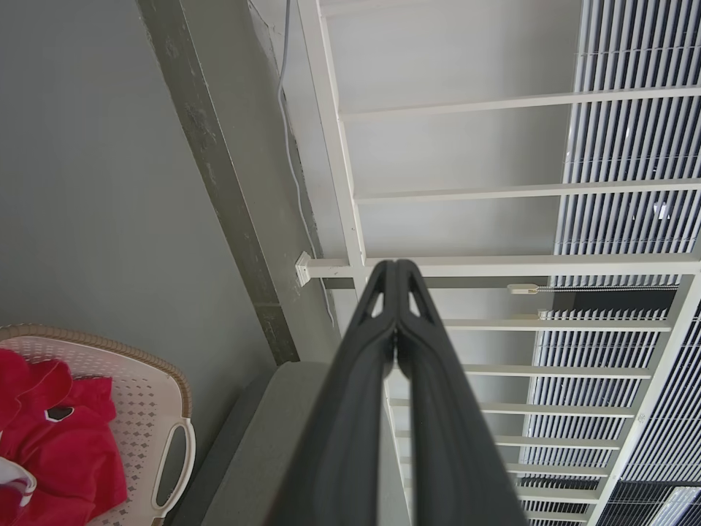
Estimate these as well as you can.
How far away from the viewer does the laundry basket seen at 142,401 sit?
I'd estimate 489 millimeters.
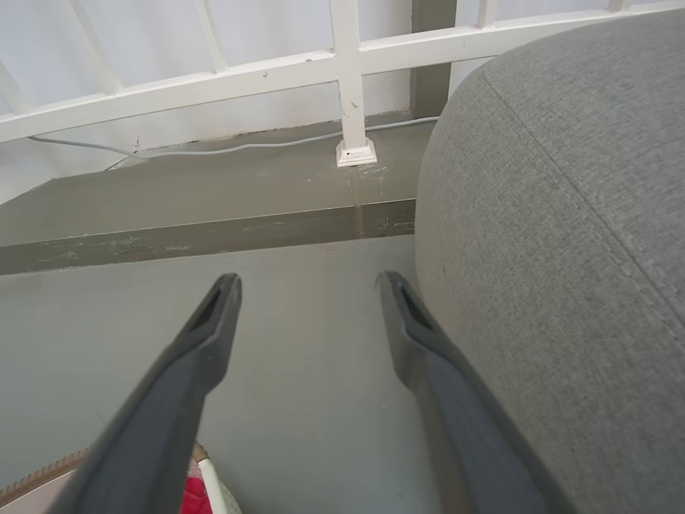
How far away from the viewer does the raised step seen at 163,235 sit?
I'd estimate 579 millimeters.
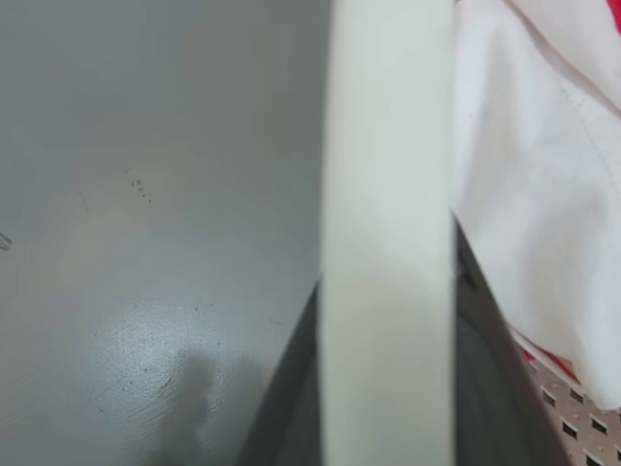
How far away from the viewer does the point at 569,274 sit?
I'd estimate 125 millimeters.
